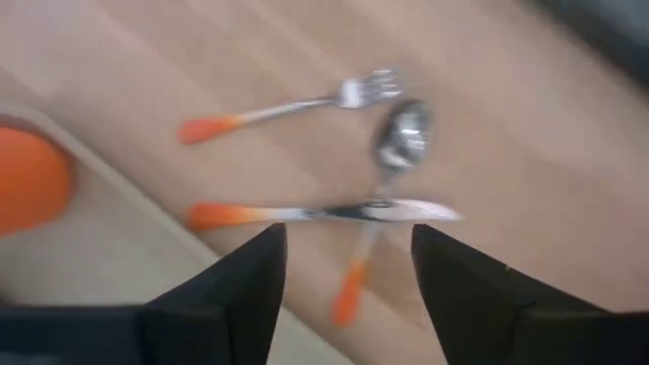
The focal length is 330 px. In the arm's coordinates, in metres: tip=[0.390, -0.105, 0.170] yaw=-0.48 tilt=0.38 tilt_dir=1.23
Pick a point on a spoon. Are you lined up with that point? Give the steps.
Spoon: at (393, 147)
Where the gripper would land: (348, 206)
Offset right in the picture ≈ 0.038 m
Offset up in the picture ≈ 0.051 m
Picture right, in the arm's axes = (cos(yaw), sin(yaw)) = (cos(-0.48), sin(-0.48)) = (0.887, -0.462)
Picture up, in the arm's axes = (-sin(yaw), cos(yaw)) = (0.462, 0.887)
Move = offset right × picture right + offset up × picture up = 0.038 × (0.887, -0.462) + 0.051 × (0.462, 0.887) = (0.057, 0.028) m
Goal = tip + move = (0.390, -0.105) + (0.057, 0.028) = (0.447, -0.077) m
Distance to move = √(0.057² + 0.028²) = 0.064 m
Lined up (within 0.02 m)? 0.064 ≥ 0.02, so no
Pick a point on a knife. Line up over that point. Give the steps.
Knife: at (325, 212)
Where the gripper would land: (348, 206)
Offset right in the picture ≈ -0.021 m
Offset up in the picture ≈ -0.004 m
Picture right, in the arm's axes = (cos(yaw), sin(yaw)) = (cos(-0.48), sin(-0.48)) = (0.887, -0.462)
Picture up, in the arm's axes = (-sin(yaw), cos(yaw)) = (0.462, 0.887)
Move = offset right × picture right + offset up × picture up = -0.021 × (0.887, -0.462) + (-0.004) × (0.462, 0.887) = (-0.020, 0.006) m
Goal = tip + move = (0.390, -0.105) + (-0.020, 0.006) = (0.370, -0.099) m
Distance to move = √((-0.020)² + 0.006²) = 0.021 m
Lined up to begin with (within 0.02 m)? 0.021 ≥ 0.02, so no
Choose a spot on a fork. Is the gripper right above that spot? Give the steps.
Fork: at (294, 106)
Where the gripper would land: (348, 206)
Offset right in the picture ≈ -0.047 m
Offset up in the picture ≈ 0.086 m
Picture right, in the arm's axes = (cos(yaw), sin(yaw)) = (cos(-0.48), sin(-0.48)) = (0.887, -0.462)
Picture up, in the arm's axes = (-sin(yaw), cos(yaw)) = (0.462, 0.887)
Move = offset right × picture right + offset up × picture up = -0.047 × (0.887, -0.462) + 0.086 × (0.462, 0.887) = (-0.002, 0.098) m
Goal = tip + move = (0.390, -0.105) + (-0.002, 0.098) = (0.388, -0.007) m
Distance to move = √((-0.002)² + 0.098²) = 0.098 m
Lined up (within 0.02 m)? 0.098 ≥ 0.02, so no
